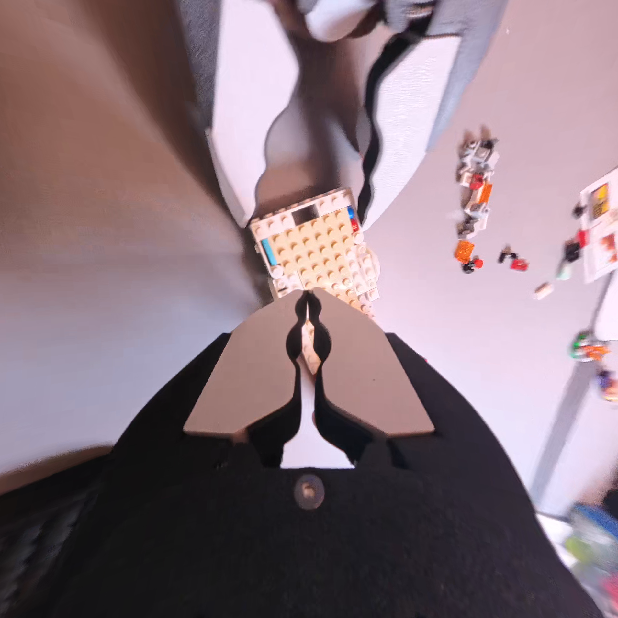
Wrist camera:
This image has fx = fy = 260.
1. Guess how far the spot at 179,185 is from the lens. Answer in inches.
5.8 inches
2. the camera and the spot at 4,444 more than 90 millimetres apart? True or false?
True
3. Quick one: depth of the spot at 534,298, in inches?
9.9 inches
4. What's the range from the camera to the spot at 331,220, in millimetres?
156 millimetres
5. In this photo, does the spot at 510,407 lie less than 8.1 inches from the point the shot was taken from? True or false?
False
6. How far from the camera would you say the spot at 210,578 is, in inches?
1.6 inches
